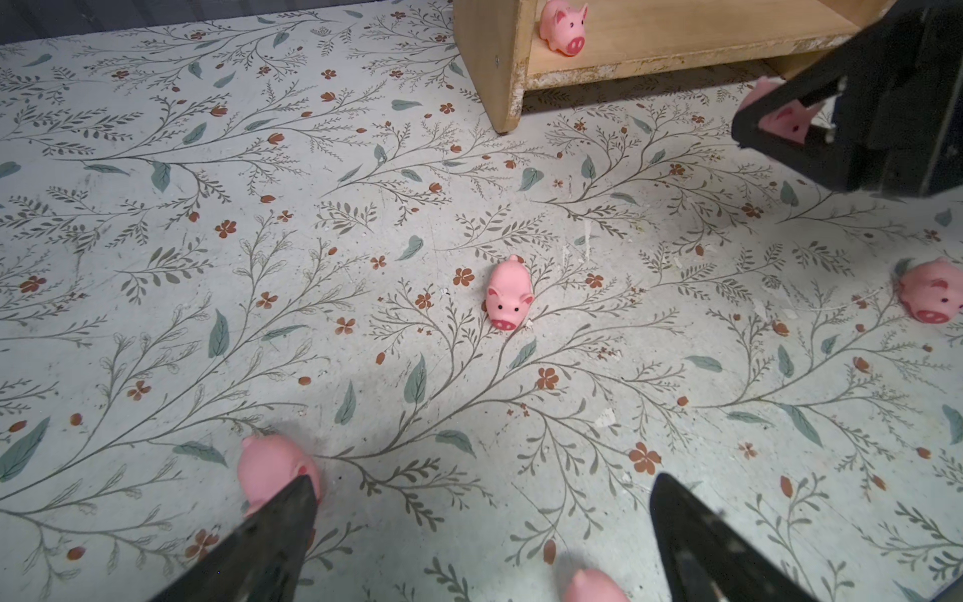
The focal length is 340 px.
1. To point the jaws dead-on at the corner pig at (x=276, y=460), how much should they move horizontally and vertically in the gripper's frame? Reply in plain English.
You'd move 10.7 cm to the left and 6.3 cm down.
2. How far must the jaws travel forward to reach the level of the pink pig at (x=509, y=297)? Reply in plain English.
Close to 14.6 cm.
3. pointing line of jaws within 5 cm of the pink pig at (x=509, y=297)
yes
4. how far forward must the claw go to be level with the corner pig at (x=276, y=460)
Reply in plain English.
6.4 cm more.
